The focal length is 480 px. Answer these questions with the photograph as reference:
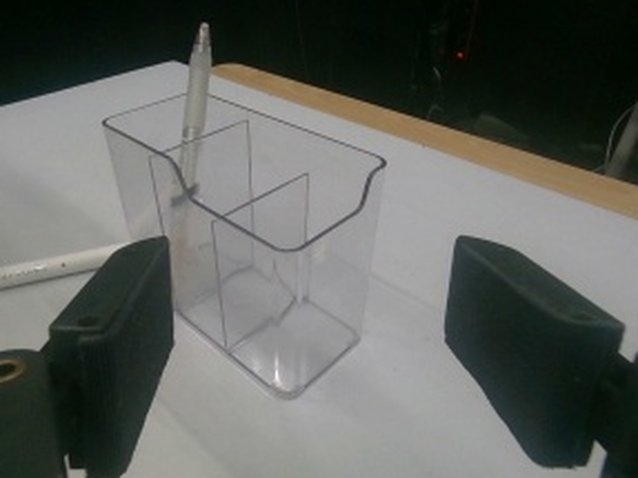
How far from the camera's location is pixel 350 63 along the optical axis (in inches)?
64.37

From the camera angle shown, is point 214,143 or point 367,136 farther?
point 367,136

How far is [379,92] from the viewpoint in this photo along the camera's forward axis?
167.8cm

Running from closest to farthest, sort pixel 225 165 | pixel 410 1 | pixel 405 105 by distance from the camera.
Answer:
pixel 225 165 → pixel 410 1 → pixel 405 105

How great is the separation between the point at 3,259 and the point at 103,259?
0.07 metres

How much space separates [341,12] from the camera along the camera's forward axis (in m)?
1.54

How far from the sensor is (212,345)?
0.808 feet

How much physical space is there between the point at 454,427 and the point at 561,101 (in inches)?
68.40

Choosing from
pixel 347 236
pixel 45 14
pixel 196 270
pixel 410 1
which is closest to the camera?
pixel 347 236

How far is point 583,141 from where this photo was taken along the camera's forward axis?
169.6cm

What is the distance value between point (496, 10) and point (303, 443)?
1.94 meters

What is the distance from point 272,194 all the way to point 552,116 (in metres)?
1.77

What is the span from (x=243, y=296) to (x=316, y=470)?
76 mm

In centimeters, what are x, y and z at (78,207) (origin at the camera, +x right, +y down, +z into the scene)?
(-18.0, -2.3, 34.3)

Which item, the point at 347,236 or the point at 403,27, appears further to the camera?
the point at 403,27

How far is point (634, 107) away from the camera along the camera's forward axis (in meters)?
1.46

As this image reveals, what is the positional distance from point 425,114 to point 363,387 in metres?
1.83

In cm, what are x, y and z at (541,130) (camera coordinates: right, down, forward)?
(77.3, -38.4, 180.4)

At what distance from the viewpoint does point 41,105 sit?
506 millimetres

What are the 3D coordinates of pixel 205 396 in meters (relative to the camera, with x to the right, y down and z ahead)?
(-0.053, 0.074, 0.220)

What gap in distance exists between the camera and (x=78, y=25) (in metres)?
0.84

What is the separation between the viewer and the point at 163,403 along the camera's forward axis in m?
0.22

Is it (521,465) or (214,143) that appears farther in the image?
(214,143)
